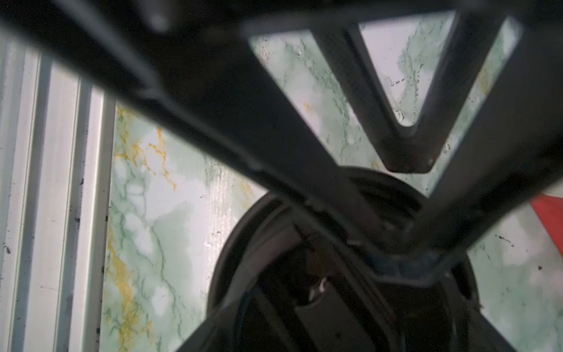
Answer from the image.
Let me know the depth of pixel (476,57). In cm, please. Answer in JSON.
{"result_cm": 6.2}
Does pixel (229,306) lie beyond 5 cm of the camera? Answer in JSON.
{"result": true}
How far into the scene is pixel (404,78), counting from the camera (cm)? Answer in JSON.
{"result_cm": 19.2}
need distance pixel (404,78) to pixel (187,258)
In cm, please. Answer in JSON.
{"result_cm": 19.5}
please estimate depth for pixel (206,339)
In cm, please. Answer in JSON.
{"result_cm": 8.0}
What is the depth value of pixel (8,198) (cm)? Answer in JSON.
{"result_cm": 25.0}
